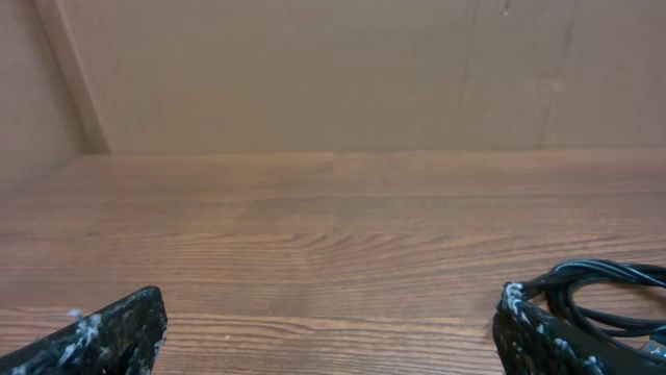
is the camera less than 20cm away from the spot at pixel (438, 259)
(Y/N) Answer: N.
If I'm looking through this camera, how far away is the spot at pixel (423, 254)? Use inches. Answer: Its depth is about 14.5in.
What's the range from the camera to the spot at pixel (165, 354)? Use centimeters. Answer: Close to 27.7cm.
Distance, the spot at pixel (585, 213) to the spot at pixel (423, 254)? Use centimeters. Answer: Somewhere around 22.8cm.
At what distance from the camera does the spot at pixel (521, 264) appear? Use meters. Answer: Looks like 0.347m.
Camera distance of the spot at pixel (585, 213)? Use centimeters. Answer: Looks like 42.0cm.
